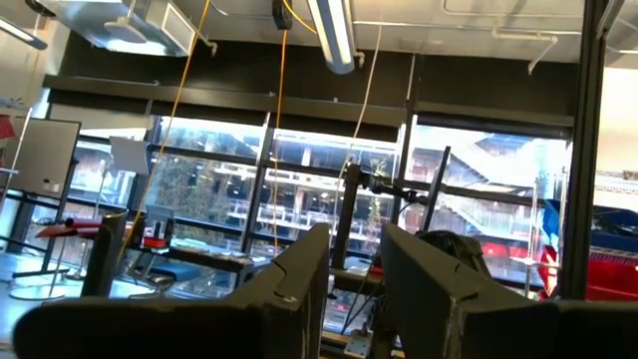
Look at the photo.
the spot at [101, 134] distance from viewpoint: 12.3 feet.
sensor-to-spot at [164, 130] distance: 12.2 feet.
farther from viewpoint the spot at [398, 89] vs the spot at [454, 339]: The spot at [398, 89].
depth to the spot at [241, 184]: 11.5 feet.
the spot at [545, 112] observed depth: 9.6 feet.
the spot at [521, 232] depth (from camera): 9.3 feet.
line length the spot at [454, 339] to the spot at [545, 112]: 11.7 feet.
